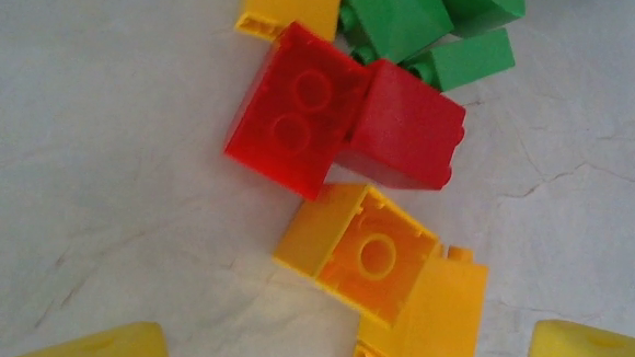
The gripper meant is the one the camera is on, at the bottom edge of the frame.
What depth would a depth sensor at the camera report for the red lego at (407,131)?
A. 14.2 centimetres
B. 8.3 centimetres
Answer: A
Is the gripper to the left of the red lego at (407,131) in the image?
A. Yes
B. No
Answer: A
Based on the hand-eye camera, up or down to aim at the red lego at (407,131)?
A. down
B. up
Answer: B
